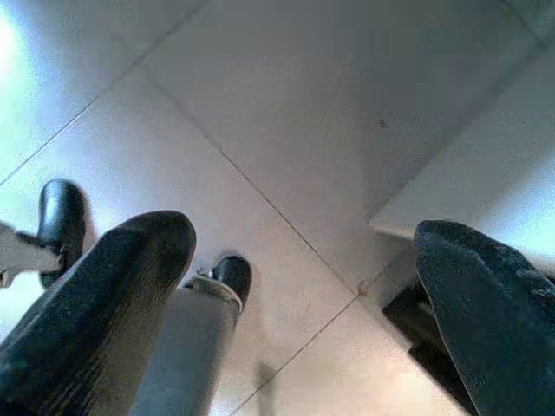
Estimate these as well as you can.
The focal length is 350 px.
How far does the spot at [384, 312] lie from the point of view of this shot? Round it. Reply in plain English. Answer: The spot at [384, 312] sits 25 inches from the camera.
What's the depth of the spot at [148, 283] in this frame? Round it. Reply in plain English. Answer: The camera sees the spot at [148, 283] at a depth of 3 inches.
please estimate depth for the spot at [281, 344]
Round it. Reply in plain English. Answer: Measured from the camera, the spot at [281, 344] is 25 inches away.
